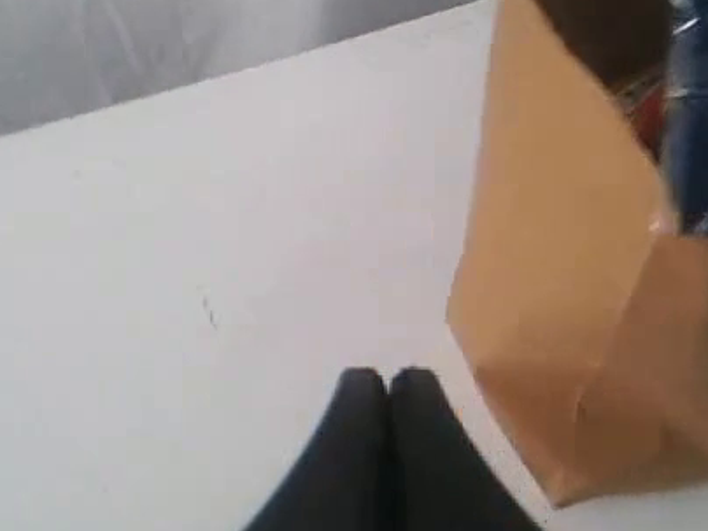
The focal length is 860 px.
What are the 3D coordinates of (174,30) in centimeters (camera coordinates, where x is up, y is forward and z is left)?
(22.7, 82.5, 17.3)

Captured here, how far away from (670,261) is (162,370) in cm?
34.6

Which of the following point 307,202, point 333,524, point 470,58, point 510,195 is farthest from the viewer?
point 470,58

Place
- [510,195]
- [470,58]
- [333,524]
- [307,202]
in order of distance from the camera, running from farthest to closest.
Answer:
[470,58], [307,202], [510,195], [333,524]

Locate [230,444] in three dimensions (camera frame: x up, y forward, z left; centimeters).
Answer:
(-10.5, 52.2, 7.3)

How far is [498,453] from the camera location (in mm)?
508

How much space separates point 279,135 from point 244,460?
11.57 inches

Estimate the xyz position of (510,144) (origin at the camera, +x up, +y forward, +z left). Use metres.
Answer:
(0.053, 0.376, -0.069)

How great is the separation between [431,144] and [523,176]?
1.050 ft

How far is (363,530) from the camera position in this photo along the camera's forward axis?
0.080 metres

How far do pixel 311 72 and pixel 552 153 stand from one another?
451mm

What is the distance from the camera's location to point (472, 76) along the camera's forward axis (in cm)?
74.5

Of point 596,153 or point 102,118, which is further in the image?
point 102,118

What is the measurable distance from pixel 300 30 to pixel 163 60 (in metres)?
0.139

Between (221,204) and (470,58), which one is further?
(470,58)

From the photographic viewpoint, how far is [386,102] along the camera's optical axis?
2.394ft

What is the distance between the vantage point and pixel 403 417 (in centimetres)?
10.1

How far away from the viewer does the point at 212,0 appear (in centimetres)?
81.5

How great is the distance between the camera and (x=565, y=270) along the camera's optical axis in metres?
0.369

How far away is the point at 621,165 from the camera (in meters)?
0.314

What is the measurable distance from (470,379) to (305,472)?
1.505 ft

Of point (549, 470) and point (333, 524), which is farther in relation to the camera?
point (549, 470)

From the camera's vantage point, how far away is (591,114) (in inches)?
12.53
